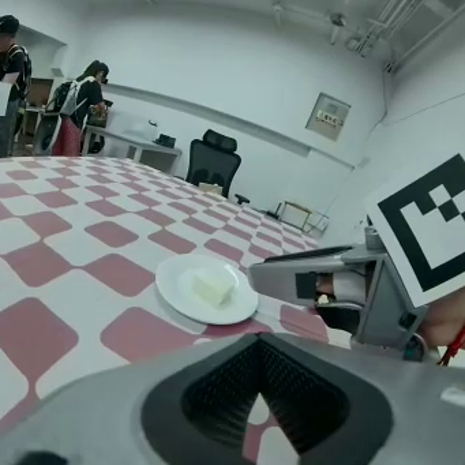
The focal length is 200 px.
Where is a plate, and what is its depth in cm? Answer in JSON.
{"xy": [172, 287], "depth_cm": 26.4}
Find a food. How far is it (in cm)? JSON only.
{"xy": [212, 289], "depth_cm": 27.3}
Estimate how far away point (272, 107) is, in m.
2.524
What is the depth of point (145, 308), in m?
0.218
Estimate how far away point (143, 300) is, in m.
0.228
